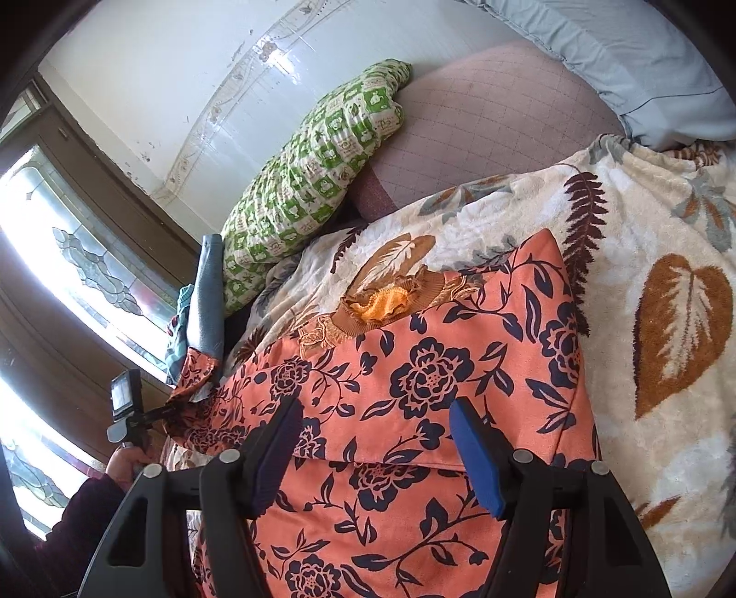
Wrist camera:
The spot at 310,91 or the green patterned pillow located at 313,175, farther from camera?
the spot at 310,91
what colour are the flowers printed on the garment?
The printed flowers are a dark navy or black.
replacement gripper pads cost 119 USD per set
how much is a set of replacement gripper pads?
119 USD
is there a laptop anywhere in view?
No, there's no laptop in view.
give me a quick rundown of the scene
A floral garment is spread out on a leaf-patterned blanket, with pillows and cushions piled along the wall behind it. Windows with decorative glass are on the left, where a hand is holding a device near the fabric. The gripper's two fingers reach in from the bottom.
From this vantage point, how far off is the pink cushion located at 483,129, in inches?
approx. 13.7 inches
